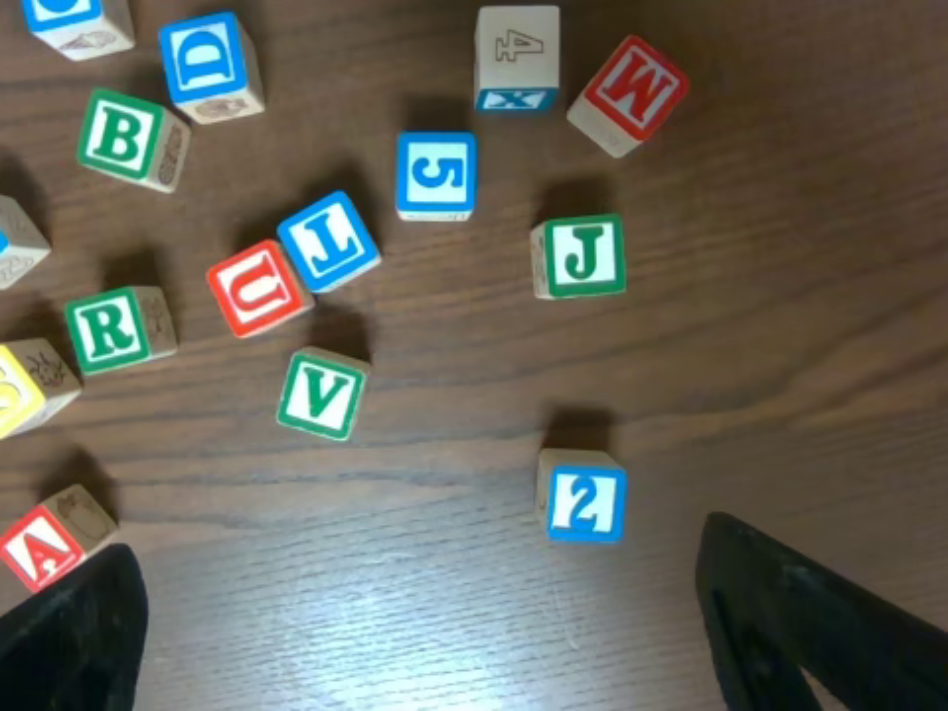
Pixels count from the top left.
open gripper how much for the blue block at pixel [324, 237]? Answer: 3.1 cm.
